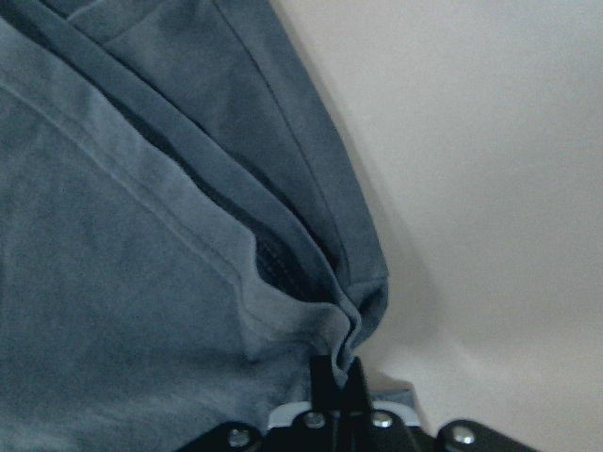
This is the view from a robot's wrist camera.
**Question:** Find the depth of the spot at pixel (145, 302).
a. 36.2 centimetres
b. 77.1 centimetres
c. 17.0 centimetres
d. 164.2 centimetres
**Answer:** c. 17.0 centimetres

**Question:** How much distance separates the camera from the spot at pixel (586, 333)?
a. 15.8 centimetres
b. 7.3 centimetres
**Answer:** a. 15.8 centimetres

**Question:** Tell me the distance from the viewpoint to the spot at pixel (539, 358).
a. 16.1 centimetres
b. 4.0 centimetres
c. 8.0 centimetres
d. 2.0 centimetres
**Answer:** a. 16.1 centimetres

**Question:** Camera-to-spot at pixel (562, 373) range?
a. 16.0 centimetres
b. 8.7 centimetres
**Answer:** a. 16.0 centimetres

